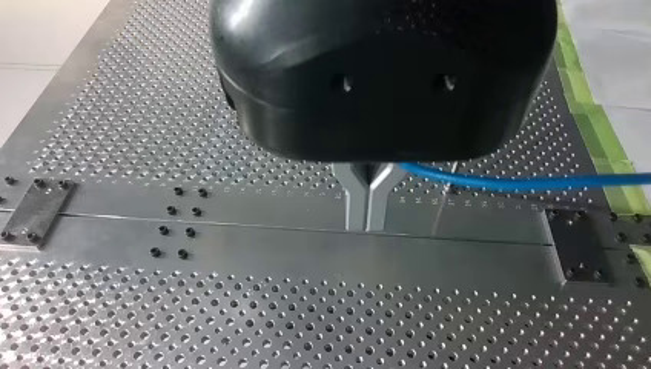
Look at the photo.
how far is the point at (42, 99) from the point at (46, 136) in real life
Use centimeters.
8.6

Is the point at (42, 99) further back in the scene than the point at (424, 320)?
yes

I want to know how far the point at (304, 234) is from the point at (424, 320). Use centimeters.
16.3

Which object lies further away from the lens, the point at (530, 152) or the point at (304, 234)?
point at (530, 152)

In the actual world, the point at (161, 262) is how far from the point at (530, 152)? Use centimeters.
48.8

Which is the closer of the two, the point at (168, 214) or the point at (46, 136)?
point at (168, 214)

How far does the point at (161, 262) lie from the point of view of this shot? Use centimeters.
51.2

